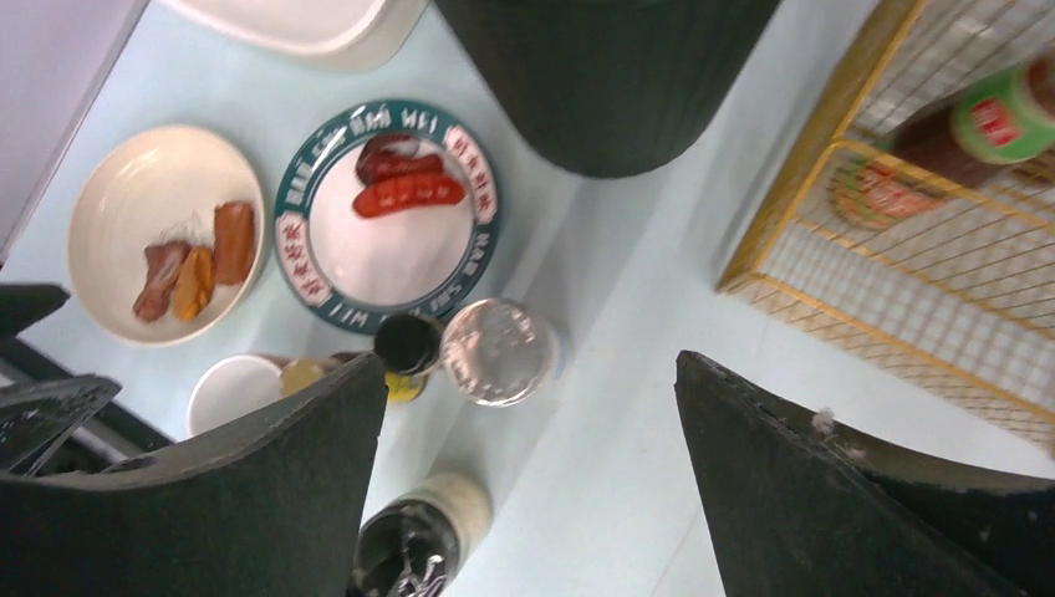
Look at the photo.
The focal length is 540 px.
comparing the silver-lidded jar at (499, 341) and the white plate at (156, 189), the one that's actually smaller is the silver-lidded jar.
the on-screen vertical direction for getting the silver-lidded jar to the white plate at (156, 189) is up
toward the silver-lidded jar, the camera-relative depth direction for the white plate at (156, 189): closer
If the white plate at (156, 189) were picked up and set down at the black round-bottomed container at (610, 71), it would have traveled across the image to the right.
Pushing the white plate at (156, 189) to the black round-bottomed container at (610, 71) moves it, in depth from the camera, closer
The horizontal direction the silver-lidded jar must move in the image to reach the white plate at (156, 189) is left.
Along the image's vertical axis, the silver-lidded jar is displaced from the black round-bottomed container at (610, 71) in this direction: down.
